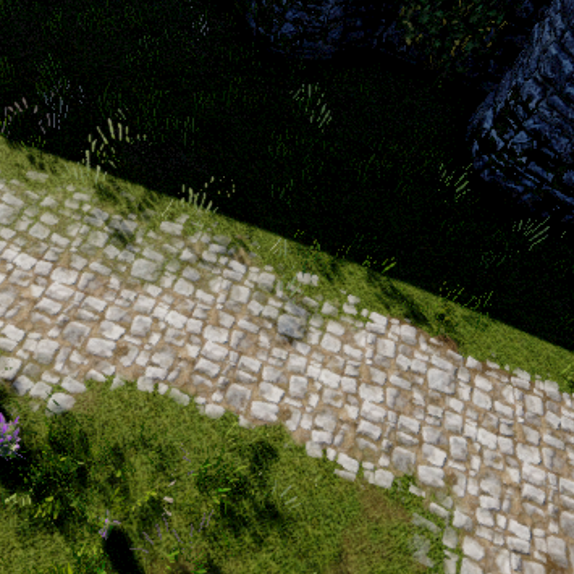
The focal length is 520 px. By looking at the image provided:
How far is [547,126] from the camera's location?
1157 cm

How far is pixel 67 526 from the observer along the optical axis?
662cm

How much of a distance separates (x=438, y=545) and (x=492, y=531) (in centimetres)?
93

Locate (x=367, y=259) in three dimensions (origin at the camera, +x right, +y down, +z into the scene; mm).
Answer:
(1567, -556, 10391)

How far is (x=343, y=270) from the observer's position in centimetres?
1009

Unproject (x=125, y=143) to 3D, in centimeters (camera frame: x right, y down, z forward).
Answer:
(-341, -301, 1057)

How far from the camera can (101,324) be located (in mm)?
8283

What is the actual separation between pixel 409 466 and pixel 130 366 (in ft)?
15.2

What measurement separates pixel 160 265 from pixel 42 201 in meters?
2.57

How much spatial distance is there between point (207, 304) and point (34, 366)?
2925mm

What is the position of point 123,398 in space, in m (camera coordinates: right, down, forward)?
(-2.49, 1.68, 7.71)

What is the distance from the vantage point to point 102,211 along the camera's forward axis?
9572 millimetres

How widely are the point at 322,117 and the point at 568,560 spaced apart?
33.1 feet

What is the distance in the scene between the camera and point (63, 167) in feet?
32.6

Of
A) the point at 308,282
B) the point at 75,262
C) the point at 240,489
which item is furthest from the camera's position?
the point at 308,282

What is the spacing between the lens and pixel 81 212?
9.43m

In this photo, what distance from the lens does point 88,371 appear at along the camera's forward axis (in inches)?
307

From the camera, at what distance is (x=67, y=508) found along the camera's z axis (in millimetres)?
6679

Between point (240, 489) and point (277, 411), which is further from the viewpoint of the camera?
point (277, 411)

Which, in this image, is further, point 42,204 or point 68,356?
point 42,204

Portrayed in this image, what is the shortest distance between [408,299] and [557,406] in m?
3.16

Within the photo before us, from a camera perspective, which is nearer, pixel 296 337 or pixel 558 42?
pixel 296 337

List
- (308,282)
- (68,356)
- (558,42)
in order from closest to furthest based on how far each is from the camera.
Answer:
1. (68,356)
2. (308,282)
3. (558,42)
